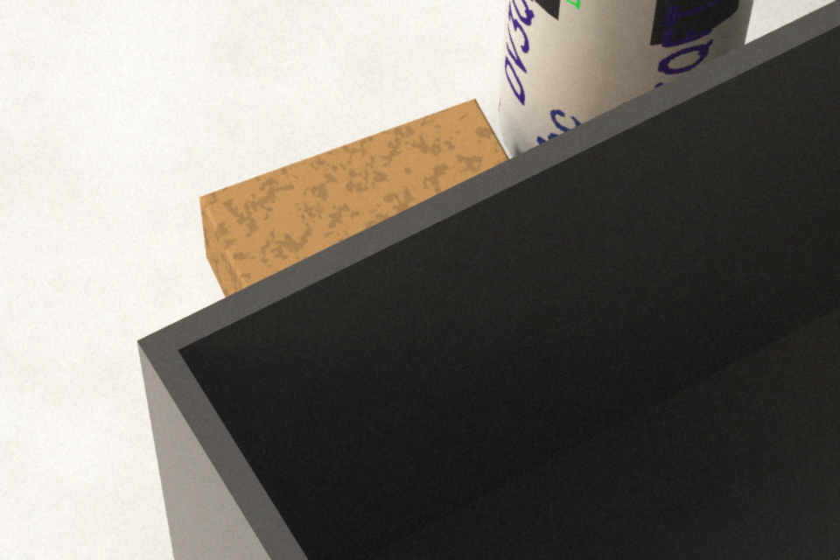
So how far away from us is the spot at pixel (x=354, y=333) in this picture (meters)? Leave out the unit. 0.425
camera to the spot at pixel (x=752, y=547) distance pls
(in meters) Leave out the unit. 0.508
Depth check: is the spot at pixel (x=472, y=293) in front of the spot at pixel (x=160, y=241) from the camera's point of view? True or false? true
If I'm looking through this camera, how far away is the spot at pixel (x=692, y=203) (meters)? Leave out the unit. 0.458
